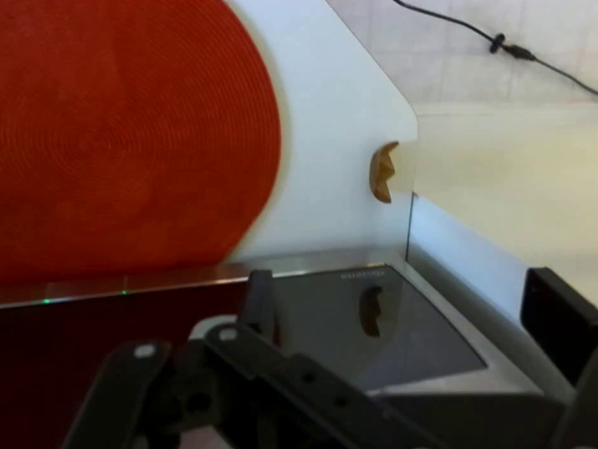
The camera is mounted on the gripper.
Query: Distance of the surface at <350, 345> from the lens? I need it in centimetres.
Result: 39.4 centimetres
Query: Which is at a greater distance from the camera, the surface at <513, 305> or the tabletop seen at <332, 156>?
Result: The tabletop seen at <332, 156>
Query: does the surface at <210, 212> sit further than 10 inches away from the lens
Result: Yep
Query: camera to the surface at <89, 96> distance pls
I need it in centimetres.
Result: 44.3 centimetres
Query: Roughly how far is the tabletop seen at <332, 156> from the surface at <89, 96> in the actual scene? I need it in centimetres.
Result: 25.4 centimetres
